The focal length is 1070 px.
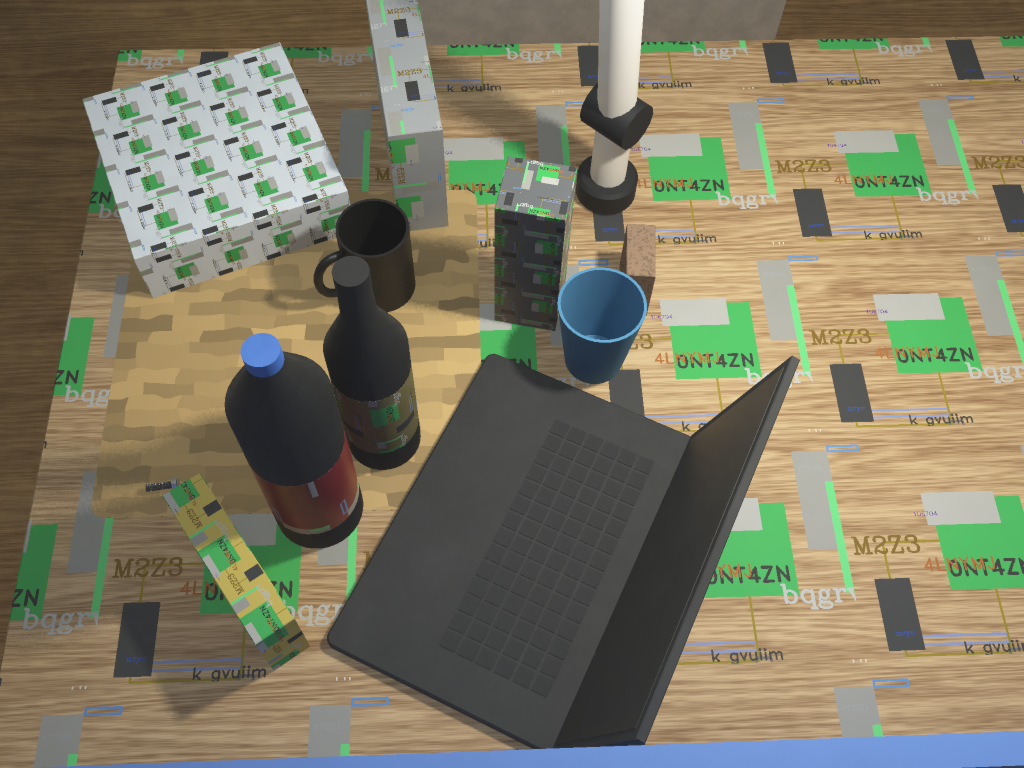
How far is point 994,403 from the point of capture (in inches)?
45.06

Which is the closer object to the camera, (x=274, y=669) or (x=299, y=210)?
(x=274, y=669)

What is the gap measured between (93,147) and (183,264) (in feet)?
4.56

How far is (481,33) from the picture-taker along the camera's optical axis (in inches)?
97.53

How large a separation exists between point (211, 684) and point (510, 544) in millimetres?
308

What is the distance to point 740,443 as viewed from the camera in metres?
0.92

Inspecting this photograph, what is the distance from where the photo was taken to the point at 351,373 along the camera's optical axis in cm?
92.8

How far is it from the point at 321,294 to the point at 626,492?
389 millimetres

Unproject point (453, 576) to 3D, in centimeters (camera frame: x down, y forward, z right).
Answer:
(18.6, 103.0, -5.6)

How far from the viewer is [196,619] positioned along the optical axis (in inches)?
40.08

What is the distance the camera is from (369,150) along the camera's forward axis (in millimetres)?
1301

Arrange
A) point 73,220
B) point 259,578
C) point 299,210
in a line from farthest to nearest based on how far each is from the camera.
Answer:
1. point 73,220
2. point 299,210
3. point 259,578

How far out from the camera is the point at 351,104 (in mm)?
1336

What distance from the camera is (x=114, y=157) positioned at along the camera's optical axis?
1193mm

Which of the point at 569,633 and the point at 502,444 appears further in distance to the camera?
the point at 502,444

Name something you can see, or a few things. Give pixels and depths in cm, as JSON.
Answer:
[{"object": "box", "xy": [640, 257], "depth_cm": 113.5}]

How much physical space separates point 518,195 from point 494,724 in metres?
0.49

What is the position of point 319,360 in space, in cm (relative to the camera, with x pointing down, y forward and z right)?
(-2.5, 115.7, -20.9)
